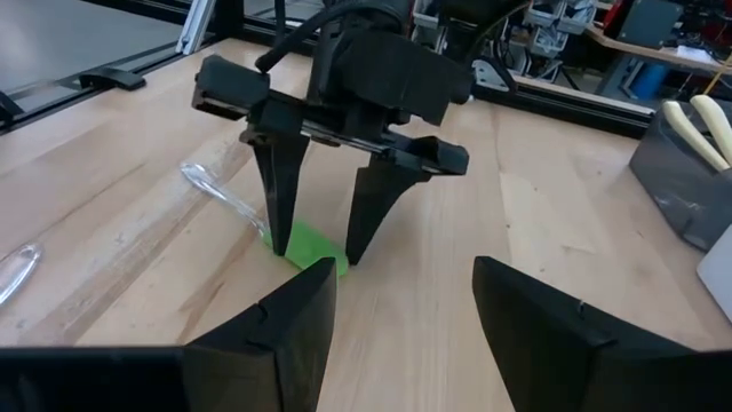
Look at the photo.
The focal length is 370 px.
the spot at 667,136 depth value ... 403 mm
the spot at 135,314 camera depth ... 201 mm
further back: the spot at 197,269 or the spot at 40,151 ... the spot at 40,151
